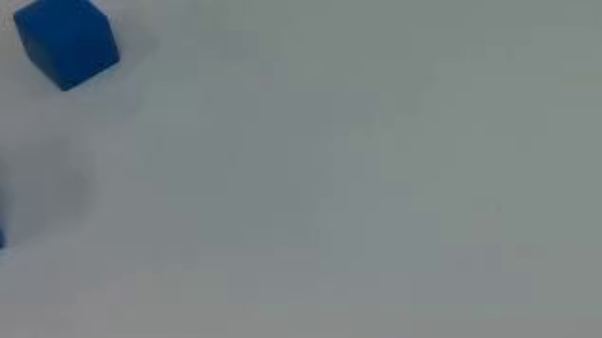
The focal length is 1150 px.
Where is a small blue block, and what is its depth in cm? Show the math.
Pixel: (67, 38)
Opposite edges: (31, 56), (105, 15)
Size in pixels = √((105 - 31)² + (56 - 15)²) = 85 px
Physical size ≈ 3.8 cm
Distance = focal length × physical size / size in pixels = 1150 × 3.8 / 85 = 51.4 cm
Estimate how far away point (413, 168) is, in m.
0.487
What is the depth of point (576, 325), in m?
0.439
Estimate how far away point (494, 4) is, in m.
0.549
